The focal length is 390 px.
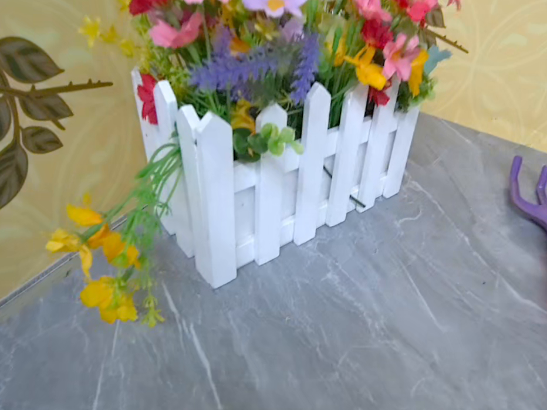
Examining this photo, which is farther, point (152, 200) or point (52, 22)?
point (52, 22)

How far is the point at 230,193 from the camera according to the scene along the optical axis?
246mm

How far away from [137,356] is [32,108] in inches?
7.03

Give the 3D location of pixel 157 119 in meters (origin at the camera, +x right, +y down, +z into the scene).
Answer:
(-0.068, -0.048, 0.259)

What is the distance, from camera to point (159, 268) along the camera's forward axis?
0.301 m

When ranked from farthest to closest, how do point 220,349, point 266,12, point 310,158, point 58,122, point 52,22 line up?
point 58,122, point 52,22, point 310,158, point 220,349, point 266,12

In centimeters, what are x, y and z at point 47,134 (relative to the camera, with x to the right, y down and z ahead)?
(-16.0, -4.7, 31.9)

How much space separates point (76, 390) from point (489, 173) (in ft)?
1.359

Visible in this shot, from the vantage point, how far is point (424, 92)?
0.275m

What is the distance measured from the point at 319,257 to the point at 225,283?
2.96 inches

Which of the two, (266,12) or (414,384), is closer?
(266,12)

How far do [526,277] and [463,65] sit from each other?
30.2 centimetres

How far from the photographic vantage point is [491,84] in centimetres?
47.9

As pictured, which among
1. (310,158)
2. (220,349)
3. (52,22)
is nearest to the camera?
(220,349)

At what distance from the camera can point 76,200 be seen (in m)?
0.353

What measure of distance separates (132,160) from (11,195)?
97 mm

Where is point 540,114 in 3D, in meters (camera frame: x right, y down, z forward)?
(0.343, -0.110, 0.461)

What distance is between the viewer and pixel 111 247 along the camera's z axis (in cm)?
21.5

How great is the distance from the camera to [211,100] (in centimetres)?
22.7

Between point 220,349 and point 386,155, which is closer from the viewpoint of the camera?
point 220,349

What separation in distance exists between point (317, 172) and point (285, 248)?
0.219 ft

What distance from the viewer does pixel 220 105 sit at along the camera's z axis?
9.16 inches

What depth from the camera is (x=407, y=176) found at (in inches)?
15.79
